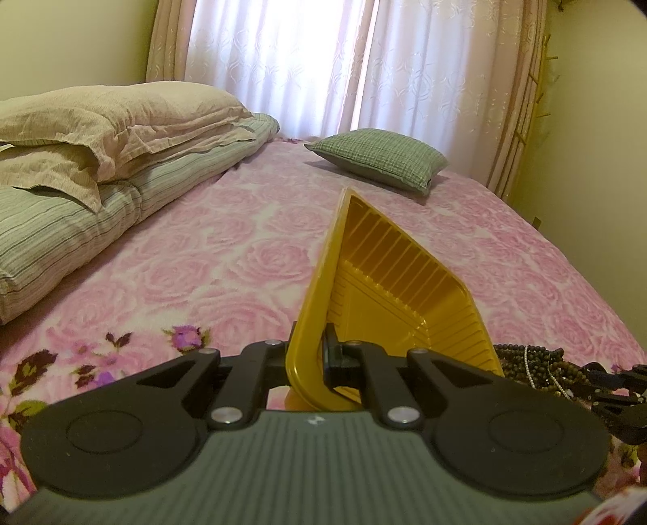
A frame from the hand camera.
Camera-to-pink rose bedspread at x=202, y=259 range? Tell me briefly. Answer: Roughly 16.4 inches.
How far from the camera would you say the yellow ribbed plastic tray at x=388, y=275 is? Tell me briefly. Answer: Estimated at 14.4 inches.
Next: point x=242, y=497 or the green checked cushion at x=380, y=160, which is closer to the camera? Tell me briefly. Answer: That would be point x=242, y=497.
In the actual world, the green checked cushion at x=380, y=160 is how far from the pillow at x=101, y=133? Tell me briefly. Answer: About 31.5 inches.
